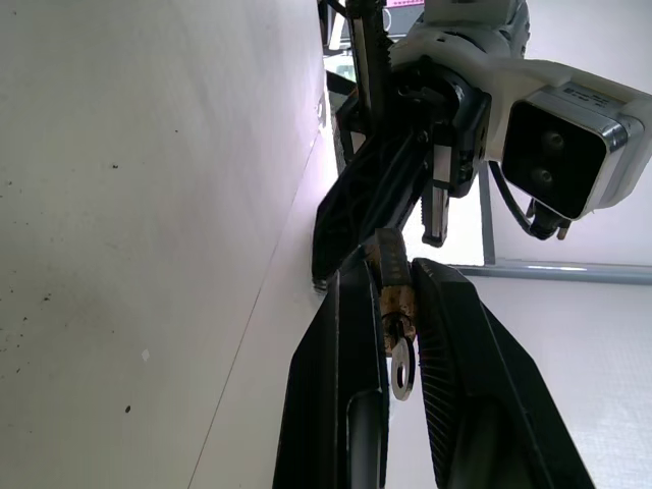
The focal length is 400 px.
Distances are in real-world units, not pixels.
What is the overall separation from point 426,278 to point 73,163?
160mm

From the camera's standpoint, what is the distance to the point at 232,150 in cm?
33.9

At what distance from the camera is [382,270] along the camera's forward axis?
91 millimetres

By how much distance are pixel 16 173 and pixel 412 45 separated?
157 mm

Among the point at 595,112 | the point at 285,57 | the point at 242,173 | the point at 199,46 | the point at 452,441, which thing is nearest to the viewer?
the point at 452,441

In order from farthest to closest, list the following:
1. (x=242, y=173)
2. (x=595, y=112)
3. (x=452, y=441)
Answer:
1. (x=242, y=173)
2. (x=595, y=112)
3. (x=452, y=441)

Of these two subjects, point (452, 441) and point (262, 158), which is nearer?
point (452, 441)

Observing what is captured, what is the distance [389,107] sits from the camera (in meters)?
0.15

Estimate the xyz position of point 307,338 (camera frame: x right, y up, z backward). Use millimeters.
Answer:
(-2, -17, -72)

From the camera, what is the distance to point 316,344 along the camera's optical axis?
0.227 feet

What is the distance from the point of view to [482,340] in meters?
0.07

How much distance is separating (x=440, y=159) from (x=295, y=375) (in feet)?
0.38

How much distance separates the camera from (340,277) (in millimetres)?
86

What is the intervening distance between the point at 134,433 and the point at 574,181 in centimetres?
23.8

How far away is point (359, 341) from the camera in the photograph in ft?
0.22

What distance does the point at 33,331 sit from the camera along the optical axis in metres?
0.15

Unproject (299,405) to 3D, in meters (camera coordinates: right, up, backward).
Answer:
(-0.003, -0.025, -0.062)

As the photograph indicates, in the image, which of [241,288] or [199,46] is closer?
[199,46]

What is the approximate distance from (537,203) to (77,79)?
8.09 inches

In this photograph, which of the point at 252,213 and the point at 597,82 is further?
the point at 252,213

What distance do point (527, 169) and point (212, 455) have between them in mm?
289

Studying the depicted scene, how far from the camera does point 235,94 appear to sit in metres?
0.34

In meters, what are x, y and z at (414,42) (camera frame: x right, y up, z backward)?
(0.037, 0.080, -0.158)
